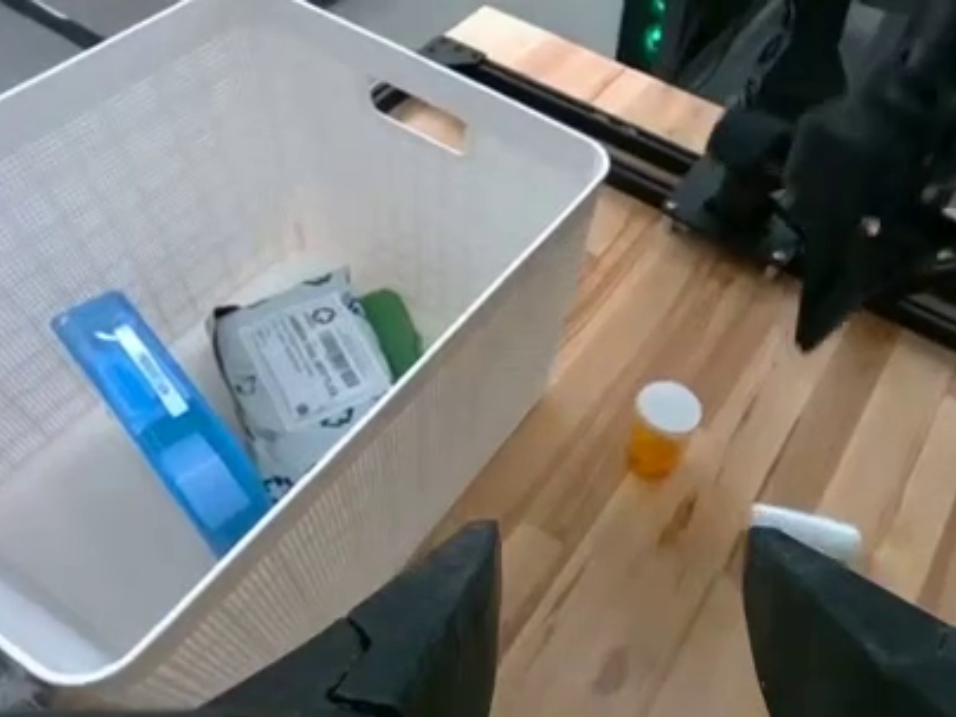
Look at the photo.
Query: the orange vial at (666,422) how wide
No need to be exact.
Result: Probably around 4 centimeters.
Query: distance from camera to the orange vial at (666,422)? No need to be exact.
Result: It's about 52 centimeters away.
